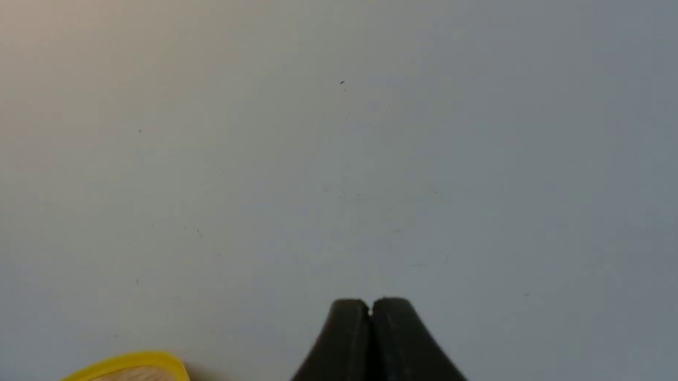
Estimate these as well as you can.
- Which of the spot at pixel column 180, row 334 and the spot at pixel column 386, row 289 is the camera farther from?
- the spot at pixel column 180, row 334
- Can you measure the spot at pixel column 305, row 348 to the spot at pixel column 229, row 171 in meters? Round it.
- 0.22 m
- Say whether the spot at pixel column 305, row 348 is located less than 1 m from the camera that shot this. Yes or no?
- yes
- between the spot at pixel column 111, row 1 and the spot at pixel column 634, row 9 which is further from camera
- the spot at pixel column 111, row 1
